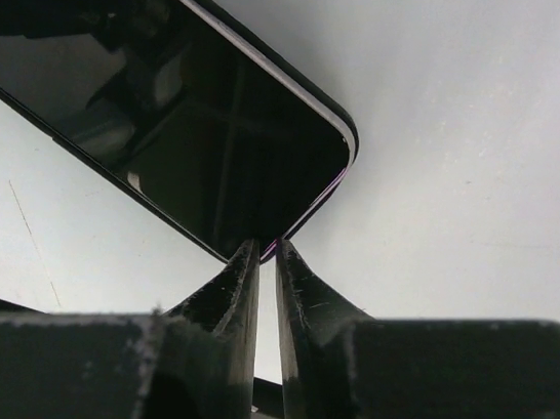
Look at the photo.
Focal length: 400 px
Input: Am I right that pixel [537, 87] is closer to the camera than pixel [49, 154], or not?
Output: Yes.
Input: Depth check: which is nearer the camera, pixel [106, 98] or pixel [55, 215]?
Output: Pixel [106, 98].
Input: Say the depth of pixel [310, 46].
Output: Approximately 13.1 centimeters.
